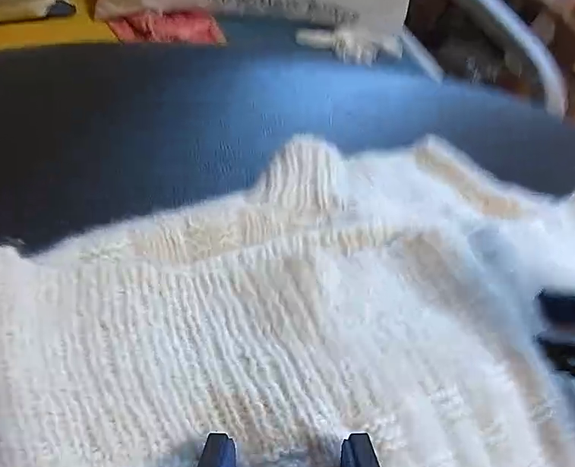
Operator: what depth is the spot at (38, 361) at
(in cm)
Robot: 12.3 cm
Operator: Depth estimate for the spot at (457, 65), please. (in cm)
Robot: 113.4 cm
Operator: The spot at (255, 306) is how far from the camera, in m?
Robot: 0.159 m
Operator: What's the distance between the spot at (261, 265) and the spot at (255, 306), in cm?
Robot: 1.9 cm
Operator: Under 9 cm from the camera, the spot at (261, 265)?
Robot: No
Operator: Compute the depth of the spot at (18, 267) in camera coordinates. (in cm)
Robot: 14.3 cm
